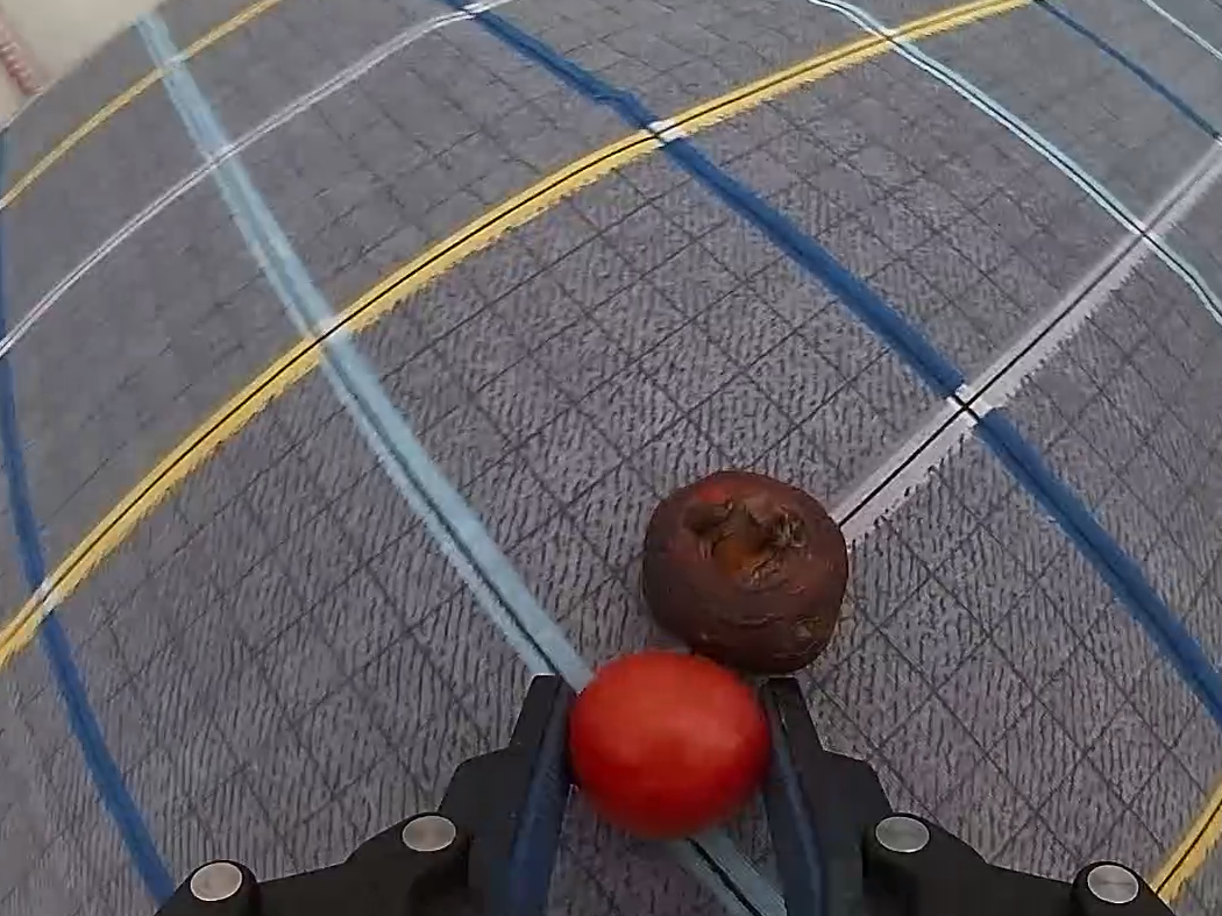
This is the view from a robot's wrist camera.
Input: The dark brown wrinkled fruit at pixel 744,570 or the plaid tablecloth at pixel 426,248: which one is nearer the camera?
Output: the dark brown wrinkled fruit
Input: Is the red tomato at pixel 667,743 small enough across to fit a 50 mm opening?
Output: yes
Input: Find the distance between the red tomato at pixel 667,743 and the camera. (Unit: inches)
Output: 3.9 in
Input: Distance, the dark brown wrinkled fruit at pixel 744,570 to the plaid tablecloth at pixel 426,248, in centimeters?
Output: 11.6 cm
